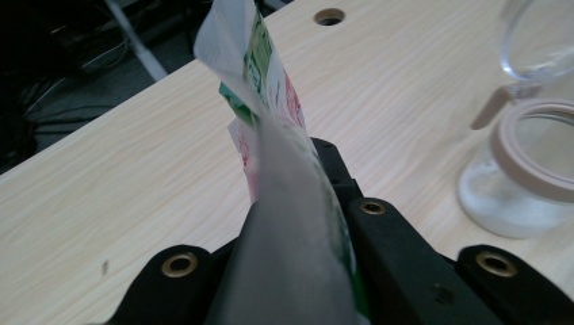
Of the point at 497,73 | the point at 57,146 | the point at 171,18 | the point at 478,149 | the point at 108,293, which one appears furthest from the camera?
the point at 171,18

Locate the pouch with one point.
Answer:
(271, 102)

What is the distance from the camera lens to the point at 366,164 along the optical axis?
316mm

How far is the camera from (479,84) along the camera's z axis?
0.354 metres

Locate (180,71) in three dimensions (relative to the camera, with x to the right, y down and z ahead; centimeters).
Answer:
(-16.3, -14.1, 45.0)

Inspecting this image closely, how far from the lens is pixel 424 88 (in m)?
0.363

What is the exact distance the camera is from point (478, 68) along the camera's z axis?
14.52 inches

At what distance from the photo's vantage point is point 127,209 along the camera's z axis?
1.074 feet

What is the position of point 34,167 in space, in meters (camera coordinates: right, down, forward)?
(-0.332, 0.006, 0.383)

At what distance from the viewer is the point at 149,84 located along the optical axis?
4.651 ft

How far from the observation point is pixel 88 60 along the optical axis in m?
1.614

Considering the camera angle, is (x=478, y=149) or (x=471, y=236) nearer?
(x=471, y=236)

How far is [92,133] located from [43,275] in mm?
188

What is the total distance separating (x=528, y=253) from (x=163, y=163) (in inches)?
14.95

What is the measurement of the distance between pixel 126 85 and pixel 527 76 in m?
1.599

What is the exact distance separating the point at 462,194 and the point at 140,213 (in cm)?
33.0

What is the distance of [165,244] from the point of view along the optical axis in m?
0.298

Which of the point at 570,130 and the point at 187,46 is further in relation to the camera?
the point at 187,46
